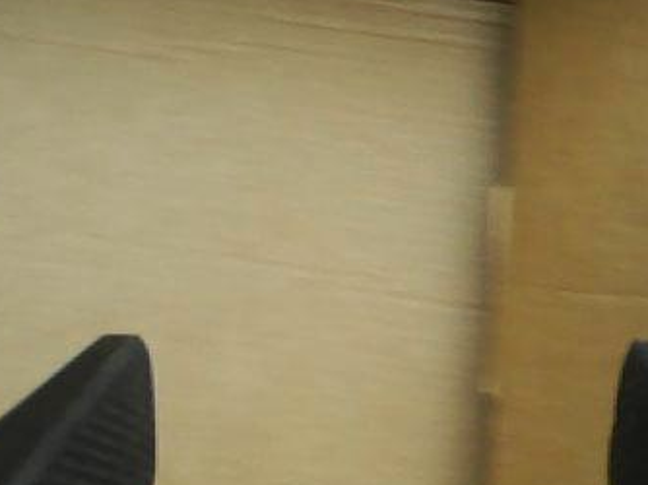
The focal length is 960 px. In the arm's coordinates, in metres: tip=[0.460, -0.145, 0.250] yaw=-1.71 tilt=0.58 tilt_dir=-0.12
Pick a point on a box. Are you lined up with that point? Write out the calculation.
Box: at (390, 121)
Where the gripper would land: (381, 384)
Gap right in the image ≈ 0.002 m
Gap up in the image ≈ 0.082 m
Image right, in the arm's axes = (cos(yaw), sin(yaw)) = (cos(-1.71), sin(-1.71)) = (-0.139, -0.990)
Image up, in the arm's axes = (-sin(yaw), cos(yaw)) = (0.990, -0.139)
Move = gap right · image right + gap up · image up = 0.002 · (-0.139, -0.990) + 0.082 · (0.990, -0.139) = (0.081, -0.013) m
New position = tip + move = (0.460, -0.145) + (0.081, -0.013) = (0.541, -0.158) m
Length of the move = √(0.081² + (-0.013)²) = 0.082 m
Lined up (within 0.02 m)? 0.082 ≥ 0.02, so no
